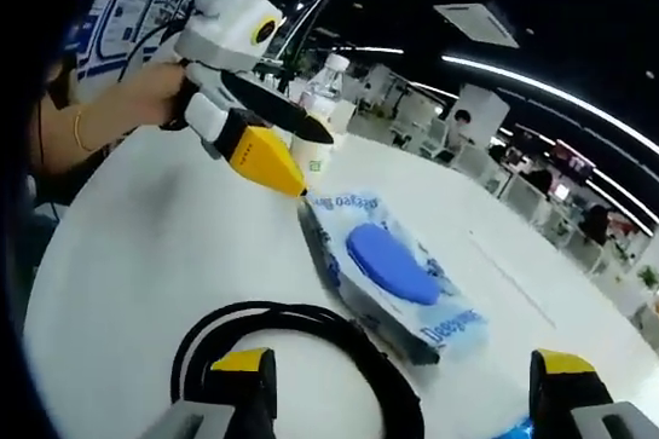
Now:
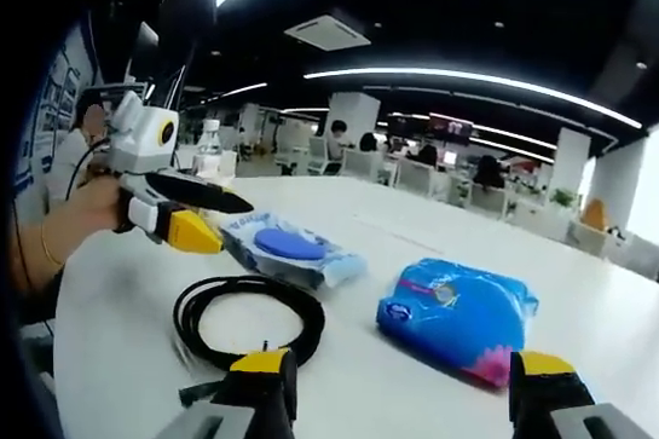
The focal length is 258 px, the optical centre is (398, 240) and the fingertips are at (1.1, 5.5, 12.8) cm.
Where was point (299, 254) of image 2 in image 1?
[403, 290]
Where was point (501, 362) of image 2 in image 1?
out of view
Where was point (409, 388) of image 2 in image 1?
out of view
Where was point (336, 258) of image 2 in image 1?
[458, 322]
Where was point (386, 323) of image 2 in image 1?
out of view
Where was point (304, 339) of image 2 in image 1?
out of view
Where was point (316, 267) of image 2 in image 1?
[430, 339]
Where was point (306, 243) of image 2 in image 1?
[415, 268]
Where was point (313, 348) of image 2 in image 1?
out of view
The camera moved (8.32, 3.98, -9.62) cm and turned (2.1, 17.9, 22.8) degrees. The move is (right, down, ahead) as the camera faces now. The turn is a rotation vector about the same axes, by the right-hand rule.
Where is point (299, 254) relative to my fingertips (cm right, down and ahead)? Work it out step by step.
In image 1: (403, 290)
Lens distortion: small
Without the rotation = (403, 290) rotated by (-2.1, -17.9, -22.8) degrees = (344, 312)
Shift in y = 312 − 254 = 58 px
Pixels from centre = 312 − 240 = 72 px
Depth = (focal length × move down − pixels from centre × move ahead) / shift = (258 × 3.98 − 72 × (-9.62)) / 58 = (1026.84 − (-692.64)) / 58 = 1719.48 / 58 = 29.6 cm
Right of the camera ≈ -12.1 cm
Down from the camera ≈ 1.8 cm
From the fingertips = (right, down, depth) − fingertips = (-12.1, 1.8, 29.6) − (1.1, 5.5, 12.8) = (-13.2, -3.7, 16.8) cm
Between the fingers? no
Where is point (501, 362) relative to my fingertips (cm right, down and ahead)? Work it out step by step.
In image 1: out of view, so can't triangulate
Depth ≈ 16.9 cm
Right of the camera ≈ 7.8 cm
Down from the camera ≈ 9.3 cm
From the fingertips = (right, down, depth) − fingertips = (7.8, 9.3, 16.9) − (1.1, 5.5, 12.8) = (6.7, 3.8, 4.1) cm
Between the fingers? no
